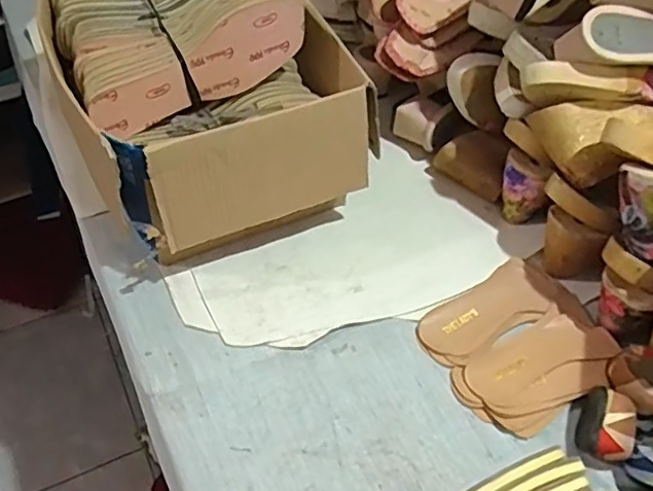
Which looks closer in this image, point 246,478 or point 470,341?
point 246,478

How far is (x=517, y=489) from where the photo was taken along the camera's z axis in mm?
491

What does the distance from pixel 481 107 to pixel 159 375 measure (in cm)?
46.2

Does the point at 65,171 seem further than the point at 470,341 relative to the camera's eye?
Yes

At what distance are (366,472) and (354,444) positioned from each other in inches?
1.10

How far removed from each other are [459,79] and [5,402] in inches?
46.35

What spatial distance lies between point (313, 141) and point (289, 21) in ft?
0.443

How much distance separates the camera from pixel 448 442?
60.0 cm

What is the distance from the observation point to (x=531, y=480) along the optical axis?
19.49 inches

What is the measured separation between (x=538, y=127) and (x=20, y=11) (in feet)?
2.506

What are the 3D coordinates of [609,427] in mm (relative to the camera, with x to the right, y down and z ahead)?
(250, 161, 578)

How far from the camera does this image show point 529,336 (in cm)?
66.8

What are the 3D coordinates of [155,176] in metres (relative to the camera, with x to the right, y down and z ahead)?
(-0.156, -0.063, 0.562)

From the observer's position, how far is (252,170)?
60.8cm

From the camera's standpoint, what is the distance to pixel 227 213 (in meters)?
0.623

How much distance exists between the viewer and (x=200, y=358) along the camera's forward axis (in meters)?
0.617

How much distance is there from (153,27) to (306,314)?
352 mm

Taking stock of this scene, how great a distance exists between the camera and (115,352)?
4.686 feet

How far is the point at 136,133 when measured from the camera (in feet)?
2.122

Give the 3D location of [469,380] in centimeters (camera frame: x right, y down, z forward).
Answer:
(14.1, 13.4, 63.7)

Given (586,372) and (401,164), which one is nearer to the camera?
(586,372)

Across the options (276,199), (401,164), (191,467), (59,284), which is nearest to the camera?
(191,467)

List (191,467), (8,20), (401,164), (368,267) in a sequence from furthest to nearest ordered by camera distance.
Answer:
(8,20), (401,164), (368,267), (191,467)
